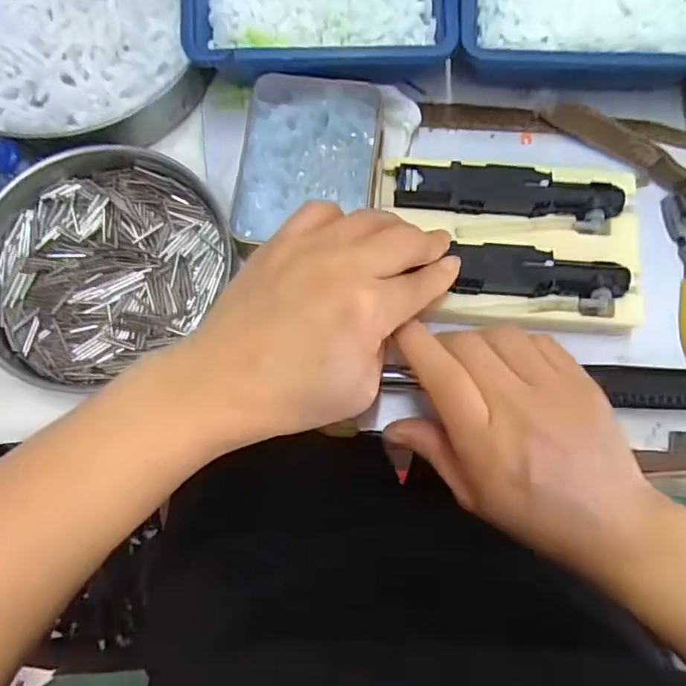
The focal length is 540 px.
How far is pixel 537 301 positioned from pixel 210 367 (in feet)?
0.56

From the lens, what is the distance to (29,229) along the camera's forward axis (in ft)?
0.99

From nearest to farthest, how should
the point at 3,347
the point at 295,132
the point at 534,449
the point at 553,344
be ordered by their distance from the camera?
the point at 534,449, the point at 553,344, the point at 3,347, the point at 295,132

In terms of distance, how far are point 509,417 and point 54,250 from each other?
0.26 m

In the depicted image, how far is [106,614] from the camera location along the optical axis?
584mm

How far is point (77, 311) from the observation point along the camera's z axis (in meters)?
0.29

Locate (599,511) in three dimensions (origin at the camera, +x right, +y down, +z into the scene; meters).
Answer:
(0.110, 0.073, 0.232)

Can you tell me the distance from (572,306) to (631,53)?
0.13 m

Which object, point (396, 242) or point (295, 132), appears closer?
point (396, 242)

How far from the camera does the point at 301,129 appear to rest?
319 millimetres

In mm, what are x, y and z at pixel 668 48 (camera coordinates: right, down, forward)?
(168, -151, 277)

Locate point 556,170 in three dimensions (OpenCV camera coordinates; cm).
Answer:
(11.4, -9.2, 28.7)

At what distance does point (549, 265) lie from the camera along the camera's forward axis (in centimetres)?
27.1

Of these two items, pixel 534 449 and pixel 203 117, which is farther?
pixel 203 117

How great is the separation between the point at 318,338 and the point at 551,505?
12.3cm

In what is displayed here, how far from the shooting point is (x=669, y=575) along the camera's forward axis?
0.749 ft

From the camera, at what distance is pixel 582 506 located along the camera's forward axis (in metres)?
0.23

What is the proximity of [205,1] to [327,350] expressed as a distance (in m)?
0.22

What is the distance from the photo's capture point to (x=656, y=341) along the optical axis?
0.977ft

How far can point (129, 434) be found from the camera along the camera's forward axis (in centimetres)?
20.3

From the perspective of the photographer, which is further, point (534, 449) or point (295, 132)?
point (295, 132)

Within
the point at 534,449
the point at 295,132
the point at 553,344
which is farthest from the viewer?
the point at 295,132

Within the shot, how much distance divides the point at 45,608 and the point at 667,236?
35.8 cm
